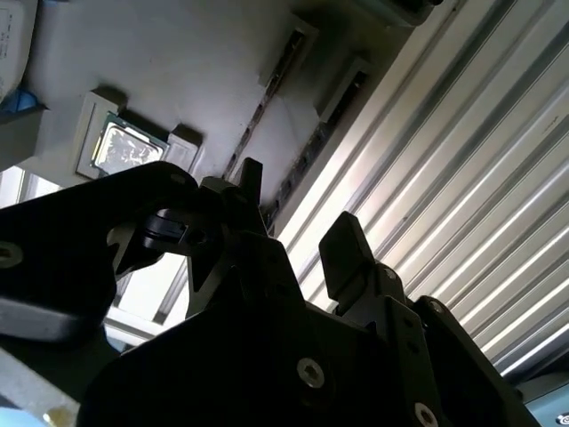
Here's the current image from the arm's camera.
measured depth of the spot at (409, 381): 2.7 inches.
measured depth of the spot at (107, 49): 7.2 inches.
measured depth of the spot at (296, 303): 3.1 inches.
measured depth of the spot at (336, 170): 8.9 inches.
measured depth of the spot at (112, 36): 7.1 inches.
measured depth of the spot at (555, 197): 9.2 inches.
